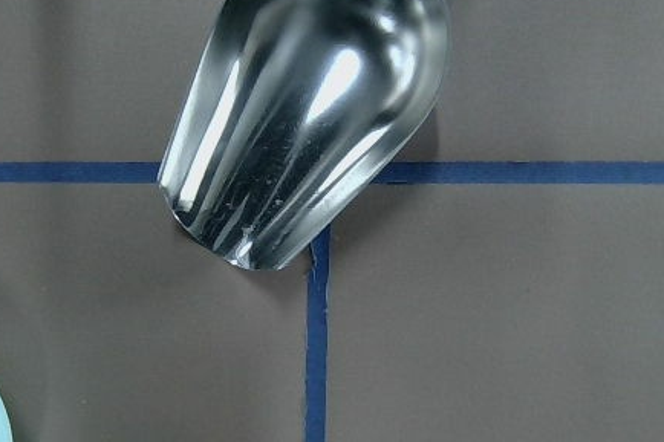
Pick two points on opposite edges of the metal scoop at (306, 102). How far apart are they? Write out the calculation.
True span ≈ 9.4 cm
Endpoints: (201, 60), (405, 142)
Span in pixels = √((405 - 201)² + (142 - 60)²) = 220 px
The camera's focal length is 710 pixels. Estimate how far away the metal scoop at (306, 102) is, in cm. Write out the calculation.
Distance from the camera = focal length × true span / span in pixels = 710 × 9.4 / 220 = 30.3 cm
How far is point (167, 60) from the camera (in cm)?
33.7
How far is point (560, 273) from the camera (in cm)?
32.2
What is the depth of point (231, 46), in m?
0.304
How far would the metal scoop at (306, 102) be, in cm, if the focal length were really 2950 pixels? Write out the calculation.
Distance from the camera = focal length × true span / span in pixels = 2950 × 9.4 / 220 = 126.0 cm
